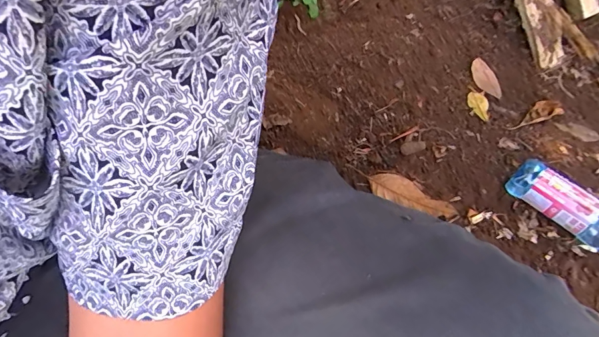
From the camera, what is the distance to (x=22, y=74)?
12.6 cm

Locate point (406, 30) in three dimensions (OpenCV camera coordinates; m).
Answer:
(0.241, -0.312, 0.890)

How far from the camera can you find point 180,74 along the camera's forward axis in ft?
0.483

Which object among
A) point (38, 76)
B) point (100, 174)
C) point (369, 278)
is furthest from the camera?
point (369, 278)

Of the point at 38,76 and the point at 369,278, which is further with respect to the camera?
the point at 369,278

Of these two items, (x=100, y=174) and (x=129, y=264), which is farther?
(x=129, y=264)

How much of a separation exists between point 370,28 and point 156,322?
2.550ft

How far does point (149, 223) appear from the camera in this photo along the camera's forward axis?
0.171 meters

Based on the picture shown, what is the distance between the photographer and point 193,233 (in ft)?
0.604

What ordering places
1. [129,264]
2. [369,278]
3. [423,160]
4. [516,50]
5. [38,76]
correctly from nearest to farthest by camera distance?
[38,76], [129,264], [369,278], [423,160], [516,50]

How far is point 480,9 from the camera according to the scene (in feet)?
3.446

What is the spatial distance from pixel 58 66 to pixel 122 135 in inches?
1.26

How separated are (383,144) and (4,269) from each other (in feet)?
1.918

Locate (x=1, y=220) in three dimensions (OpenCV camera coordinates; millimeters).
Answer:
(-151, 26, 192)

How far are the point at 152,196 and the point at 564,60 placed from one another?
1.150 m

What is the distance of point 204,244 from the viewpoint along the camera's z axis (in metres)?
0.188

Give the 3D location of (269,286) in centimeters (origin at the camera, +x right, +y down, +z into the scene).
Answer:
(-1.9, 7.1, 23.9)

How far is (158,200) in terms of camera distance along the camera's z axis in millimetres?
167

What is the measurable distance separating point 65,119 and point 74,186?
3.0 cm

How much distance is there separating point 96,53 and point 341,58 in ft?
2.302

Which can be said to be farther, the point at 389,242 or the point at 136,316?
the point at 389,242

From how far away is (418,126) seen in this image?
28.68 inches

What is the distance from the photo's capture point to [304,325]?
22.8 centimetres
